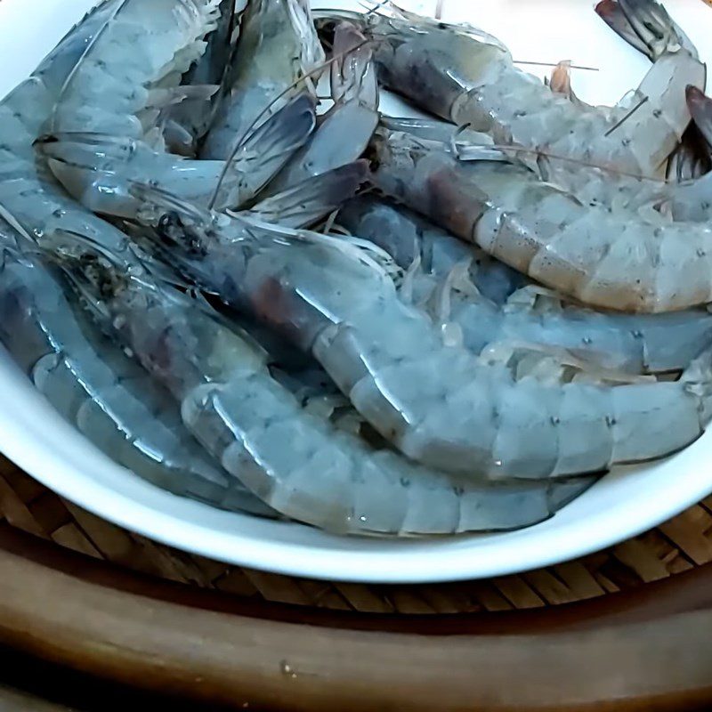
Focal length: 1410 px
[request] How far should the jaws open to grab the raw shrimp located at (285, 430), in cm?
[reply] Around 2.1 cm across.
[request] The raw shrimp located at (285, 430) — depth, in cm?
[reply] Somewhere near 30.9 cm.
